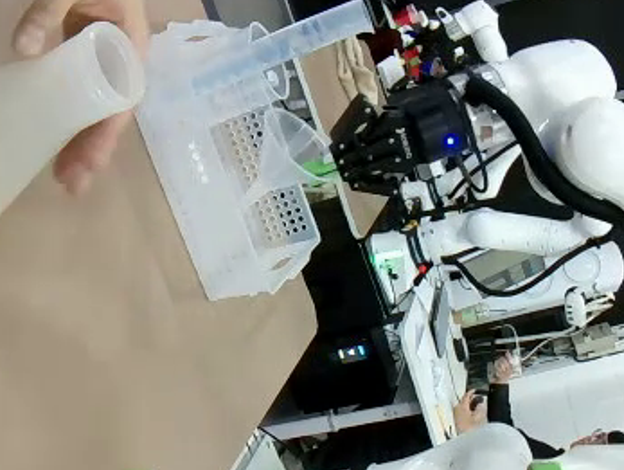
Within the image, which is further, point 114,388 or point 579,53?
point 579,53

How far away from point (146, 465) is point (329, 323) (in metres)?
1.502

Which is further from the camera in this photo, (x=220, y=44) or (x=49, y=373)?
(x=220, y=44)

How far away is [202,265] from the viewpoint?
660 millimetres

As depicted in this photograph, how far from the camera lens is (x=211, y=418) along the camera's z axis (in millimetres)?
604

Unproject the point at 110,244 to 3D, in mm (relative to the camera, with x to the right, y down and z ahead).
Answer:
(-173, 5, 542)

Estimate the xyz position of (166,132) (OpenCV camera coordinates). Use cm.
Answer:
(-14.4, -10.3, 63.0)

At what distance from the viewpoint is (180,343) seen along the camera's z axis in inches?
23.56

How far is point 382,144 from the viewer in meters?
0.676

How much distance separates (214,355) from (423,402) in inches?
51.94

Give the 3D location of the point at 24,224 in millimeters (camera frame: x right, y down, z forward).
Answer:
(-211, -11, 448)

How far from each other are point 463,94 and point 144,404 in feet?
1.446

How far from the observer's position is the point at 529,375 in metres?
4.445

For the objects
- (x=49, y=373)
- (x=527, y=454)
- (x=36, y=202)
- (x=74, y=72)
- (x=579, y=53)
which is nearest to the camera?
(x=74, y=72)

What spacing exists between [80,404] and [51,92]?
233mm

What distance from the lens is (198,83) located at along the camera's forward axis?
24.32 inches

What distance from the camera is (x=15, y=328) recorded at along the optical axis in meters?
0.409

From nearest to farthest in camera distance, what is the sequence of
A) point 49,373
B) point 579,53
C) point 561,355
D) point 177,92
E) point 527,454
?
1. point 49,373
2. point 177,92
3. point 579,53
4. point 527,454
5. point 561,355

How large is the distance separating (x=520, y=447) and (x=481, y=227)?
1.039 metres

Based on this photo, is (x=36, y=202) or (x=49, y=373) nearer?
(x=49, y=373)

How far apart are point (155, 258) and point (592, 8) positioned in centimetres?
415.5

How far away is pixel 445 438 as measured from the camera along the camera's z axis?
6.384 ft

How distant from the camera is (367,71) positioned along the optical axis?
2470 millimetres
